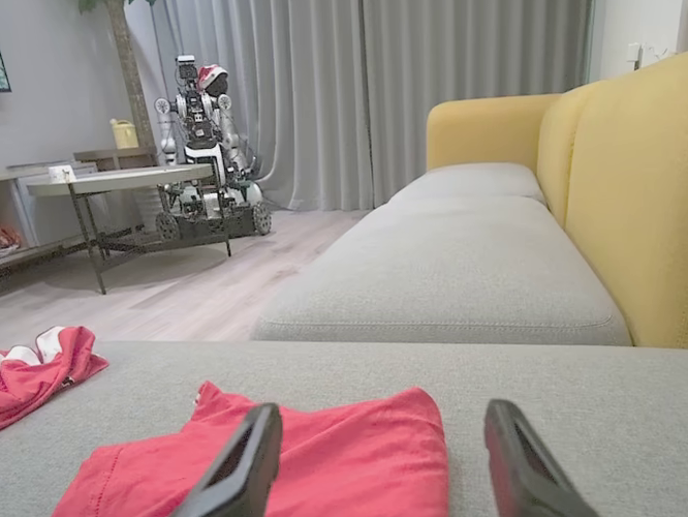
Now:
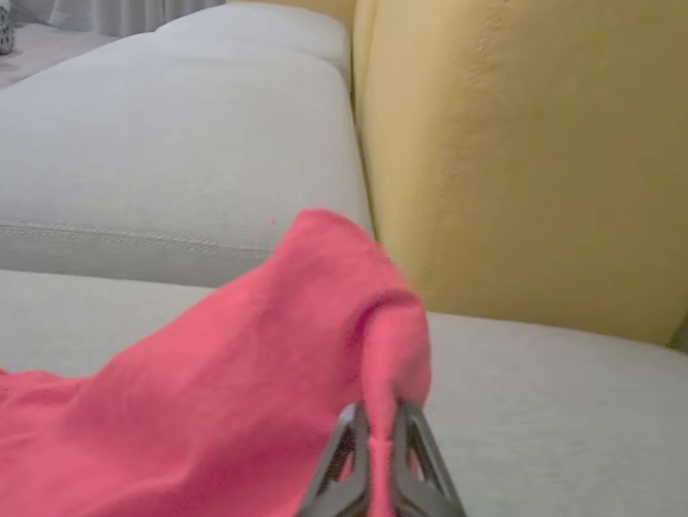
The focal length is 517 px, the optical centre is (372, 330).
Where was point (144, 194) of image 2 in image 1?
[460, 298]
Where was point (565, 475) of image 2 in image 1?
out of view
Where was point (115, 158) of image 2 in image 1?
[431, 279]
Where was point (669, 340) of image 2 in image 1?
out of view
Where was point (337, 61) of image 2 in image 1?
[536, 196]
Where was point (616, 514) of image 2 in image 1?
out of view
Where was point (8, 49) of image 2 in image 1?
[267, 230]
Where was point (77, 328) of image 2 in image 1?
[483, 358]
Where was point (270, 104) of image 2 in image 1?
[513, 234]
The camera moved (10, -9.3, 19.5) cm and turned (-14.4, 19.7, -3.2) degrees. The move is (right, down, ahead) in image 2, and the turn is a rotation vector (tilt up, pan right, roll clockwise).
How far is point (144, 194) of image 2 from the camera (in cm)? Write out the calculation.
Match in image 1: (460, 298)
Lens distortion: small
Without the rotation = (460, 298) rotated by (14.4, -19.7, 3.2) degrees = (285, 161)
Parallax in x = 285 - 144 = 141 px
Pixels from centre = 285 - 372 = -87 px
Depth = (focal length * move right - pixels from centre * move ahead) / parallax = (517 * 10 - (-87) * 19.5) / 141 = (5170 - (-1696.5)) / 141 = 6866.5 / 141 = 48.7 cm
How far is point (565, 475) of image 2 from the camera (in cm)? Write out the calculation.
Match in image 1: out of view, so can't triangulate
Depth by eye: about 25.4 cm
